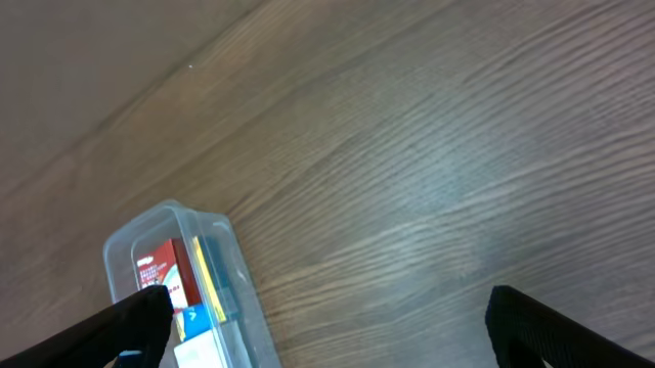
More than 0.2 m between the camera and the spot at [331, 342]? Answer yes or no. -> Yes
